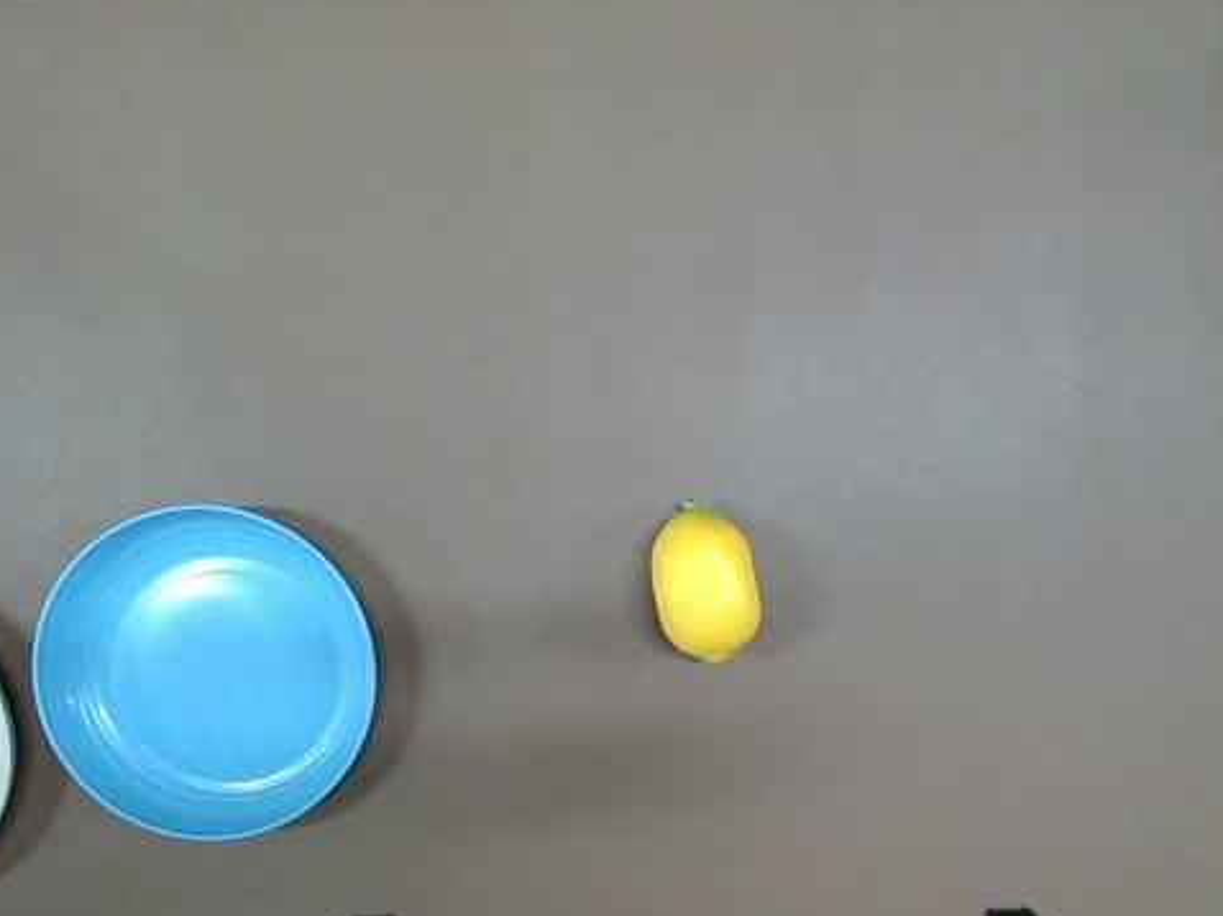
For the lemon, the width is 0.06 metres.
The blue plate has a depth from the camera of 0.59 metres.
The longest visible dimension of the lemon is 0.09 metres.
The blue plate is roughly 0.19 metres across.
The lemon sits 0.54 metres from the camera.
The blue plate located at (205,648) and the lemon located at (707,592) are 0.31 metres apart.
